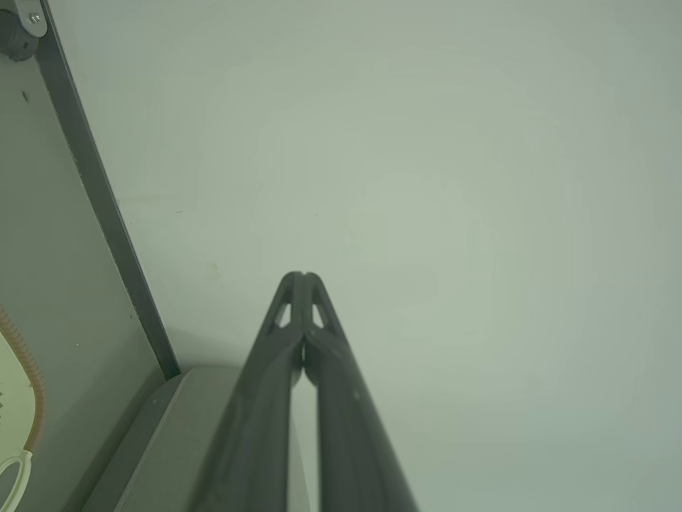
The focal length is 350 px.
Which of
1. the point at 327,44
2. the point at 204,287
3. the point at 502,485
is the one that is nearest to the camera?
the point at 327,44

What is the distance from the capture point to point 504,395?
31.64 inches

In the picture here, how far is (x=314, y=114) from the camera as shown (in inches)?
22.06

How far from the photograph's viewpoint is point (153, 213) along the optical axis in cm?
63.9

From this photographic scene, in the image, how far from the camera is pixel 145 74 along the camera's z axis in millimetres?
531

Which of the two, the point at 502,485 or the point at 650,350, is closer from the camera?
the point at 650,350

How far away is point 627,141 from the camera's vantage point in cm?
55.6

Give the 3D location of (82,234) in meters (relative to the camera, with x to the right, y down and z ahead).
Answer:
(-0.495, -0.043, 0.600)

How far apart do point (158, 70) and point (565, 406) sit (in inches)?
41.71

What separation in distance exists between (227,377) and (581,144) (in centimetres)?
78.6

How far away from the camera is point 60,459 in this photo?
19.71 inches

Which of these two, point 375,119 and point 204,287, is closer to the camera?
point 375,119

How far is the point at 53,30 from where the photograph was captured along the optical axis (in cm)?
49.4

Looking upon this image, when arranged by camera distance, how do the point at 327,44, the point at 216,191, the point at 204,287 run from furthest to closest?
the point at 204,287 > the point at 216,191 > the point at 327,44

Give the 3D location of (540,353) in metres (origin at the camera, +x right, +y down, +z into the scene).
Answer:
(0.409, 0.201, 0.742)

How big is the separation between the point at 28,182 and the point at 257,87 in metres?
0.402

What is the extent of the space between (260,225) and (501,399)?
667 millimetres

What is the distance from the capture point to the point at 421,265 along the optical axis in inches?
26.54

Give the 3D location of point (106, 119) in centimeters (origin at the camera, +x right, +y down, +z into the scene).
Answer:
(-41.2, -24.2, 56.2)

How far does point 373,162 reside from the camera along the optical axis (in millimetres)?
592

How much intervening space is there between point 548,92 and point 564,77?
26 mm

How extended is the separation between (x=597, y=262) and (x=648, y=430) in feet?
1.658

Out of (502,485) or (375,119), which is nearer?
(375,119)
